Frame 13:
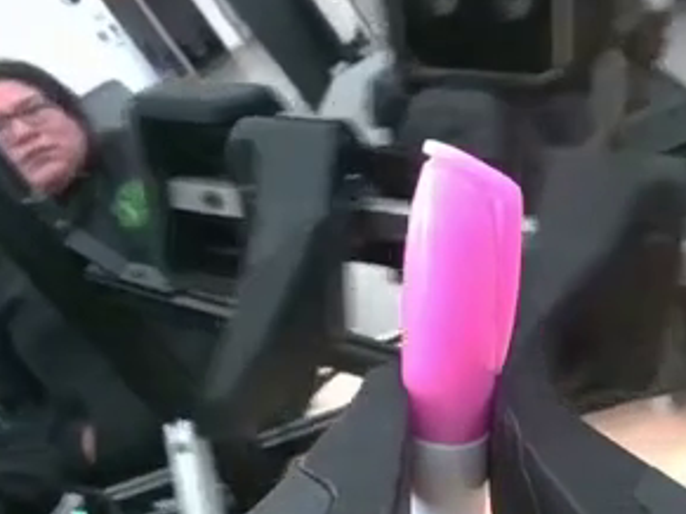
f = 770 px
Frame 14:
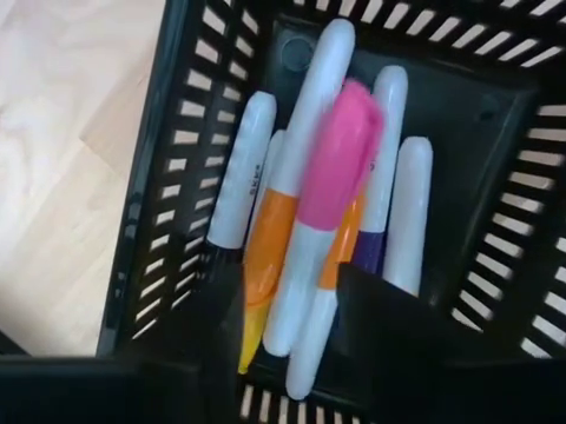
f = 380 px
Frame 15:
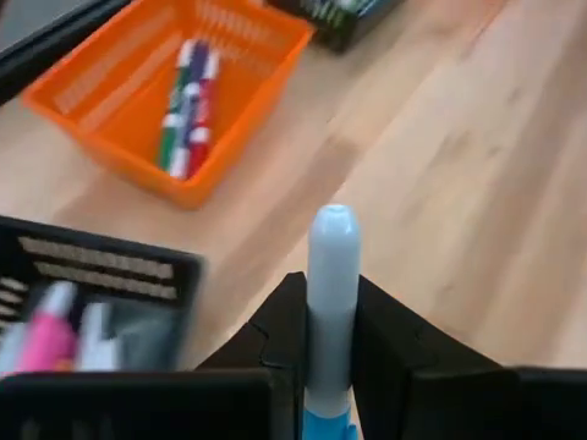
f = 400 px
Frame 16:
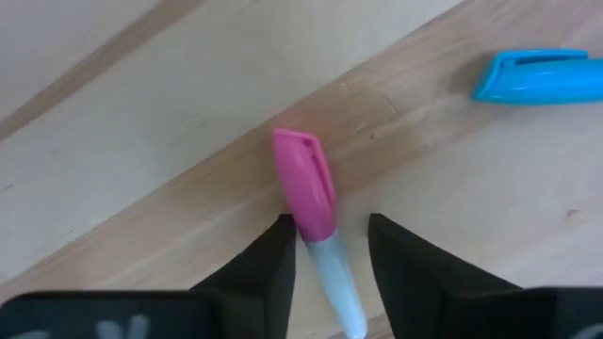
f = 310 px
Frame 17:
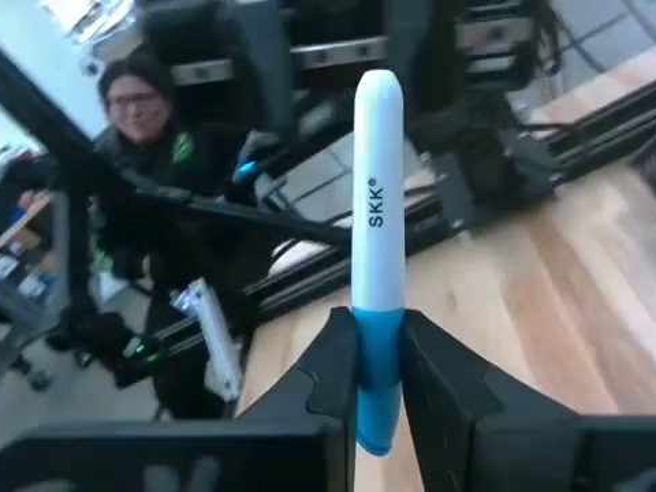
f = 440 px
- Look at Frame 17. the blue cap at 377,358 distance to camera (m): 0.10
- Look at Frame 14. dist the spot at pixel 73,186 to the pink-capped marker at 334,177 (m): 0.10
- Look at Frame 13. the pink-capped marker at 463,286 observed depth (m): 0.09
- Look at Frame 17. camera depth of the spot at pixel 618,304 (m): 0.33
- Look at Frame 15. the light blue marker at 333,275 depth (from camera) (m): 0.08
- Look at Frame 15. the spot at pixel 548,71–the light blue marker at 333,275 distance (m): 0.41
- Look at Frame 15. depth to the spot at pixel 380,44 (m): 0.36
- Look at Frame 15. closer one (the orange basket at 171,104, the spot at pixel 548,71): orange basket at 171,104
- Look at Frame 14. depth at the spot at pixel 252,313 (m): 0.12
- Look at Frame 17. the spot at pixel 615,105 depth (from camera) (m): 0.47
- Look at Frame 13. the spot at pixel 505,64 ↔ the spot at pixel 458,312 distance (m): 0.12
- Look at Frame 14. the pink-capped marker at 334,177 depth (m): 0.11
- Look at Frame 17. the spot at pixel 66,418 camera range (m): 2.71
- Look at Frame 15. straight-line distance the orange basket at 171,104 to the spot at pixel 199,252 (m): 0.11
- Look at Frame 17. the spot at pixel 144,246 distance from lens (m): 0.52
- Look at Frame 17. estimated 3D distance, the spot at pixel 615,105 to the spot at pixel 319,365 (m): 0.53
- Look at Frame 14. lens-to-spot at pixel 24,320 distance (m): 0.15
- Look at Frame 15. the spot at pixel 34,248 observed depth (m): 0.20
